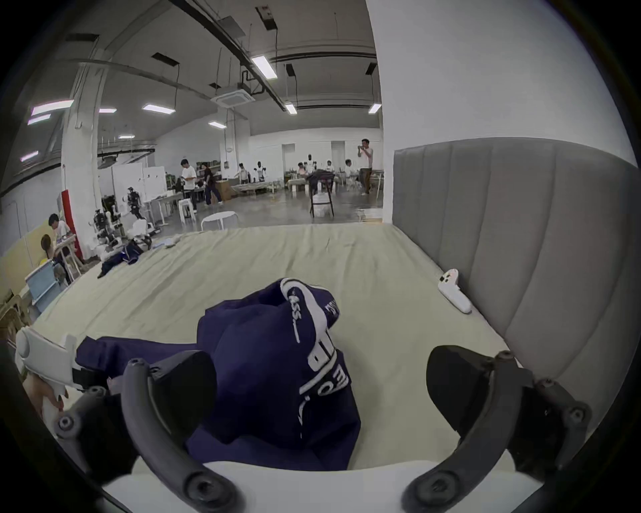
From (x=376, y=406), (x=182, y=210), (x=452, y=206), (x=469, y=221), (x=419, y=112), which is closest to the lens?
(x=376, y=406)

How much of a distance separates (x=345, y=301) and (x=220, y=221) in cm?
144.3

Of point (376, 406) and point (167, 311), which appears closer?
point (376, 406)

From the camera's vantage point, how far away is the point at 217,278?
0.525m

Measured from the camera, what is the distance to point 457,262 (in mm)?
422

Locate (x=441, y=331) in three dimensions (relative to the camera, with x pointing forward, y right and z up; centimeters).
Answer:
(30.5, 23.7, -14.7)

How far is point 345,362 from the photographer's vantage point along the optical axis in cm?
27.5

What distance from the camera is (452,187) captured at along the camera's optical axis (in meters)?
0.410

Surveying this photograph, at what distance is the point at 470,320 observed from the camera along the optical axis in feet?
1.033

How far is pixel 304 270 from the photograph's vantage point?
0.547 metres

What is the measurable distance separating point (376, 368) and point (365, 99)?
33.105ft

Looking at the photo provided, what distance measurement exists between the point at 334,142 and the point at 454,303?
24.457 feet

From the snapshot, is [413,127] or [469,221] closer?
[469,221]

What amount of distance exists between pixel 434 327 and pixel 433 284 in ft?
0.539

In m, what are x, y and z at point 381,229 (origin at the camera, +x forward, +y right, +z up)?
(0.879, 0.295, 0.133)

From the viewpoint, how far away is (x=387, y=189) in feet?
4.134

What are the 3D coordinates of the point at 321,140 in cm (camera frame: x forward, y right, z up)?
(635.1, 2.4, 442.9)

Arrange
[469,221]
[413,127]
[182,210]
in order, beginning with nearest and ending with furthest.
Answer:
[469,221] < [413,127] < [182,210]

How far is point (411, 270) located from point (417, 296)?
0.414ft

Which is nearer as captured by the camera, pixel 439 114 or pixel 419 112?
pixel 439 114

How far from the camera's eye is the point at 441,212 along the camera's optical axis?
0.487 m

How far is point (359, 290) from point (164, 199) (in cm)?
546.2

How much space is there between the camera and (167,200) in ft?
12.409
